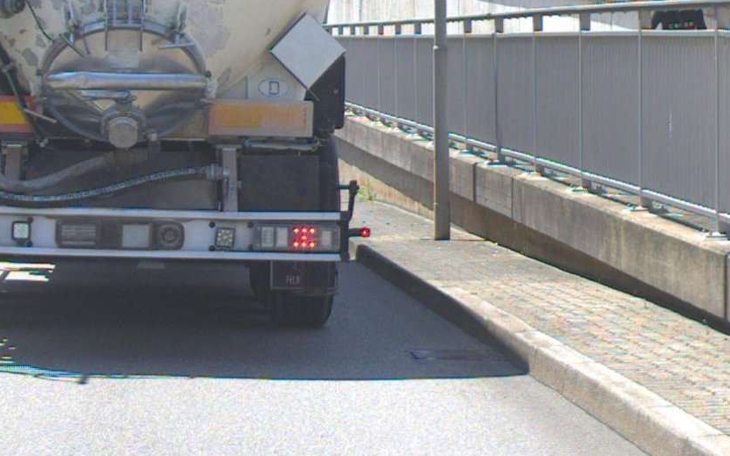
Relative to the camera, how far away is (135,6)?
595 inches

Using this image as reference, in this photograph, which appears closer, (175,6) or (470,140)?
(175,6)

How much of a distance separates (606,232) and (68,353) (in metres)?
5.12

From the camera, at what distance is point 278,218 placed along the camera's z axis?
15.6 m

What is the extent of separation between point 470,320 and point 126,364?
3950mm

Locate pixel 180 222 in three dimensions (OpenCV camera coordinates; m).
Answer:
(-0.93, -0.03, 15.15)

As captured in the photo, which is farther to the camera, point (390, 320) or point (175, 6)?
point (390, 320)

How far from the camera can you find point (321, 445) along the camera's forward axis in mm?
12340

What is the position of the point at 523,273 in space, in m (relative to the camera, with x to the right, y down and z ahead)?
(1.15, 0.33, 21.99)

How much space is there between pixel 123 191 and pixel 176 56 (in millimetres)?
758

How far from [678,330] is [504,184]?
9.77 m

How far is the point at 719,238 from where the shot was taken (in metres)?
17.0

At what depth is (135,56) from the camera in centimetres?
1516

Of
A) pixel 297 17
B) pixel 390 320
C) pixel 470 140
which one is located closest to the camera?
pixel 297 17

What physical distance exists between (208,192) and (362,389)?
5.98 feet

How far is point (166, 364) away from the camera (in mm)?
15771

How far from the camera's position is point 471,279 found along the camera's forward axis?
70.8 ft

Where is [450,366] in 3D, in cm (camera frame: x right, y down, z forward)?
(45, 73, 1602)

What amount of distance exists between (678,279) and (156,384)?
386 cm

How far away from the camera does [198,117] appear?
15.5 m

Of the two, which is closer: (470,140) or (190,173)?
(190,173)

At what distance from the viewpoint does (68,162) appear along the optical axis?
15.9 meters

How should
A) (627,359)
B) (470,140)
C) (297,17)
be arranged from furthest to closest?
(470,140) > (297,17) > (627,359)
